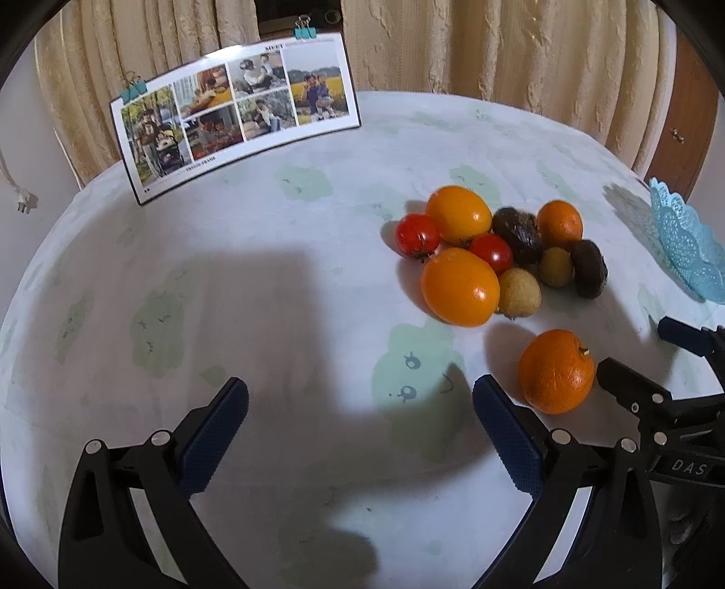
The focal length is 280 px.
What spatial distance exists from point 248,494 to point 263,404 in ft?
0.140

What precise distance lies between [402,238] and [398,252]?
0.047ft

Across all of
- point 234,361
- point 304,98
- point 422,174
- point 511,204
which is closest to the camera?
point 234,361

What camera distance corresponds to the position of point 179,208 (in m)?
0.221

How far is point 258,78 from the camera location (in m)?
0.226

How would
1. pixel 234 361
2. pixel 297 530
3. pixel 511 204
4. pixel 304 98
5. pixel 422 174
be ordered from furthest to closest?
pixel 304 98
pixel 422 174
pixel 511 204
pixel 234 361
pixel 297 530

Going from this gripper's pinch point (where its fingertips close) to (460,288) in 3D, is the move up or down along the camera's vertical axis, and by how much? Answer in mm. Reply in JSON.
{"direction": "up", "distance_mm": 40}

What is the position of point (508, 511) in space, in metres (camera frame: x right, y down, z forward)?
(0.063, 0.090, 0.080)

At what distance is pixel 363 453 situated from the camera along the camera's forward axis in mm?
101

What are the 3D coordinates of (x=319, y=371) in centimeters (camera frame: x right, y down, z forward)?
(-1.8, 3.3, 12.4)

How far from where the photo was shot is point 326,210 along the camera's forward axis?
0.650 ft

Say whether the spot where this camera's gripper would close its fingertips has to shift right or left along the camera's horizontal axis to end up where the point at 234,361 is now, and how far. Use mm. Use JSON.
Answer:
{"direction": "left", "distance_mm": 62}

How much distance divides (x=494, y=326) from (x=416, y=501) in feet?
0.310

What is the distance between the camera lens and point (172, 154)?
0.748ft

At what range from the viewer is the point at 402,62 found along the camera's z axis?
460mm

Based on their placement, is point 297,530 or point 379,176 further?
point 379,176

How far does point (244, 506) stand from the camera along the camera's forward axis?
8.6 centimetres

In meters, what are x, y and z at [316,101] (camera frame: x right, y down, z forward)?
(-0.052, -0.237, 0.270)

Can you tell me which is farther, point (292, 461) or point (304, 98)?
point (304, 98)

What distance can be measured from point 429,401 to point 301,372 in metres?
0.059

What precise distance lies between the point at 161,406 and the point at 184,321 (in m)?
0.053

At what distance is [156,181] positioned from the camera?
233mm

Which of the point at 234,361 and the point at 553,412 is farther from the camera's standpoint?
the point at 234,361

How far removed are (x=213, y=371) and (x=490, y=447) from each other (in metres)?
0.135

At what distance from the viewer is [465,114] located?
1.164ft

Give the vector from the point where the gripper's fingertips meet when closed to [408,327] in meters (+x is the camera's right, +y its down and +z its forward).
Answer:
(0.024, -0.021, 0.005)

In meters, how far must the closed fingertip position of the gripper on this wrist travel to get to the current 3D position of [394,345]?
0.021
